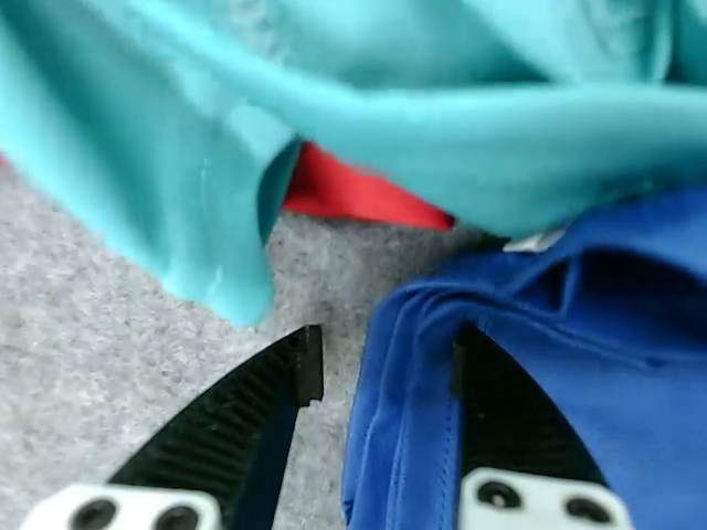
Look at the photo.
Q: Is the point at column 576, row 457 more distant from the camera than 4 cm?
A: Yep.
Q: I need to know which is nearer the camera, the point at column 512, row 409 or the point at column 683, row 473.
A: The point at column 512, row 409.
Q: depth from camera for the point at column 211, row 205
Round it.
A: About 8 cm.
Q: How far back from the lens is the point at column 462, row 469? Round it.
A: About 8 cm.
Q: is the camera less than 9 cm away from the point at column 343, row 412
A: Nope.
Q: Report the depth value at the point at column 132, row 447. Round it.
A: About 14 cm.
